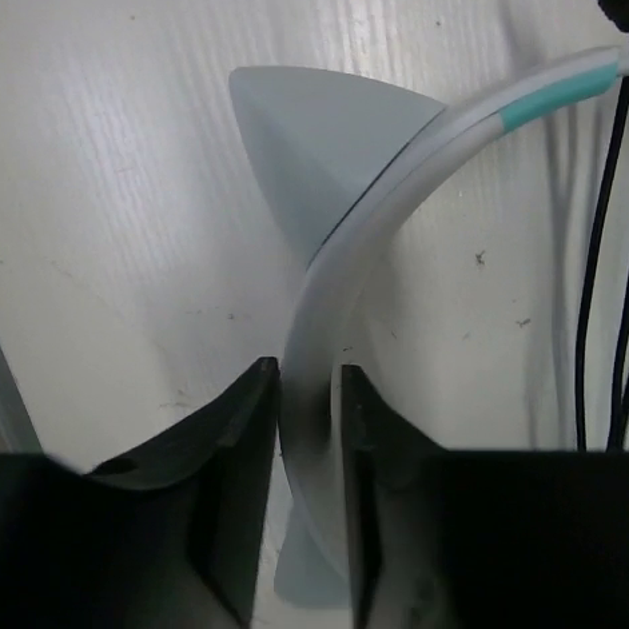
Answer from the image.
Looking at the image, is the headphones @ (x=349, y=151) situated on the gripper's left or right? Right
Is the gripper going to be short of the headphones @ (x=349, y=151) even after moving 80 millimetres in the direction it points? No
